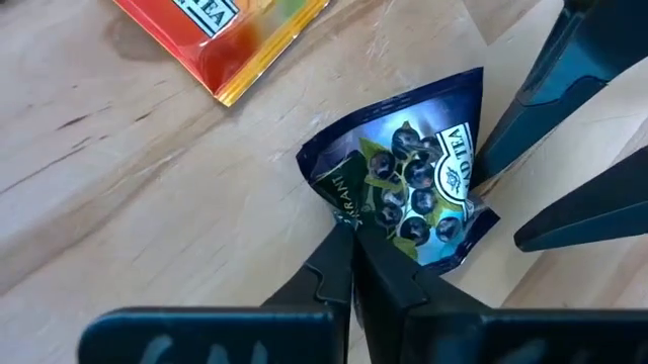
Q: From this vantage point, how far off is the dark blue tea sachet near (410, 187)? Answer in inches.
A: 4.0
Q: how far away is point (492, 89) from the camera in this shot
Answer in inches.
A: 5.1
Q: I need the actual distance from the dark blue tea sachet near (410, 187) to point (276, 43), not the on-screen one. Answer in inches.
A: 2.3
